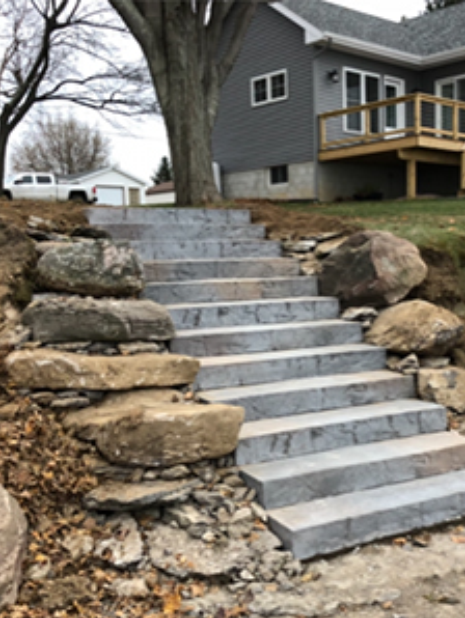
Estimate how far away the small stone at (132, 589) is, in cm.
348.2
